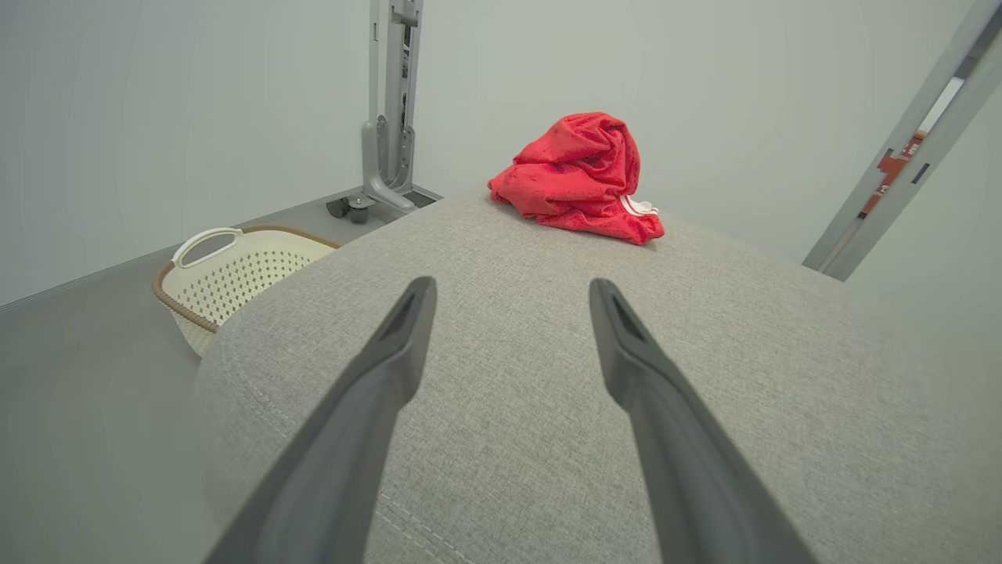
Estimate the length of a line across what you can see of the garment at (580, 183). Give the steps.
True size ≈ 13.5 cm
Edges: (571, 230), (596, 113)
Apparent size = √((596 - 571)² + (230 - 113)²) = 120 px
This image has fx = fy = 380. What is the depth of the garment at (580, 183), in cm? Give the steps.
Depth = focal length × true size / apparent size = 380 × 13.5 / 120 = 42.8 cm
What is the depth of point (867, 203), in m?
0.653
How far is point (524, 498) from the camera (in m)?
0.194
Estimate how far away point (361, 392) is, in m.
0.071
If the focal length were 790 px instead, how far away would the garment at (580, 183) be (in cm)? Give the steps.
Depth = focal length × true size / apparent size = 790 × 13.5 / 120 = 88.9 cm
